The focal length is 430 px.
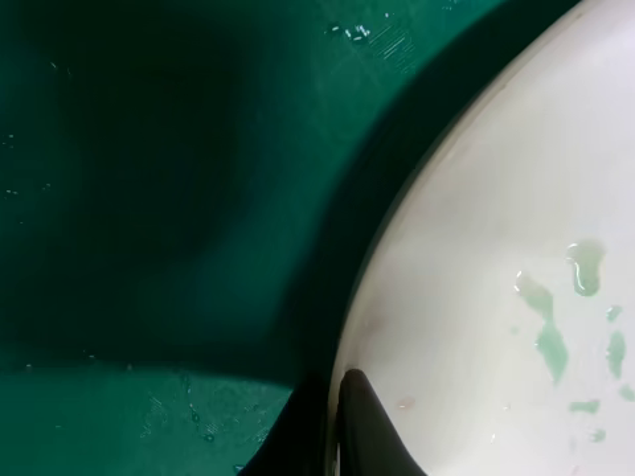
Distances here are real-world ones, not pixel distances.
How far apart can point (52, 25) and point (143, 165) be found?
0.024 m

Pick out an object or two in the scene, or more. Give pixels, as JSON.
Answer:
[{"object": "plate", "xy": [543, 238]}]

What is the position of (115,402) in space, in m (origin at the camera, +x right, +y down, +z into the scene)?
(-0.042, 0.034, 0.091)

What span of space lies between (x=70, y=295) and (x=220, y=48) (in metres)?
0.053

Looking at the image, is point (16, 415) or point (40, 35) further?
point (16, 415)

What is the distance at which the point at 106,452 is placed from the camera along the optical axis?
94 mm

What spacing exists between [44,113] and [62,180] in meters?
0.011

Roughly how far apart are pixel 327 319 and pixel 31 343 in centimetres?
5.8

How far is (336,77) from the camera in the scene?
7.7cm

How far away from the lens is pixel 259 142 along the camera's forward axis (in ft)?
0.257

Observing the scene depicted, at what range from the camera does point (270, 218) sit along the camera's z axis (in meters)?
0.083

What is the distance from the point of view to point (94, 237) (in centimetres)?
7.9

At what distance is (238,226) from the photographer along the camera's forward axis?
8.3 centimetres

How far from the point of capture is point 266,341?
92 millimetres

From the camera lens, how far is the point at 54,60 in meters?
0.069

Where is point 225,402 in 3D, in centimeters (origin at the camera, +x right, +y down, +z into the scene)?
(-2.0, 3.6, 9.5)
